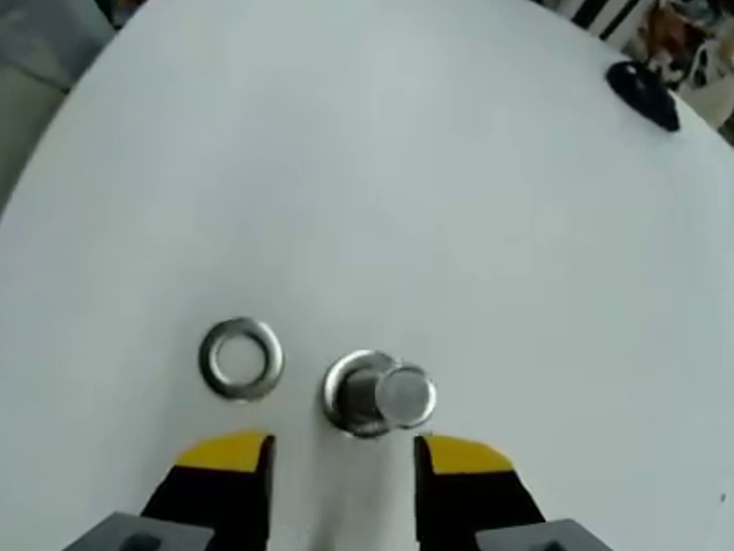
Query: Say whether the point at (128, 399) sits closer to the lens than the point at (499, 325) does. Write 1 for yes and 0 for no.
Result: 1
Query: Give the depth of the point at (636, 334) relative to the camera. (Unit: inches)
Result: 8
Query: Could you tell me how far apart the point at (499, 325) and the point at (316, 244) really are (inches)?
Result: 4
Query: how far away is the point at (316, 244) from the camera in this shot
(Unit: inches)
Result: 7
Query: depth from camera for the point at (131, 112)
(Unit: inches)
Result: 7
Query: More than 10 inches between the camera and the point at (196, 131)? Write 1 for yes and 0 for no.
Result: 0
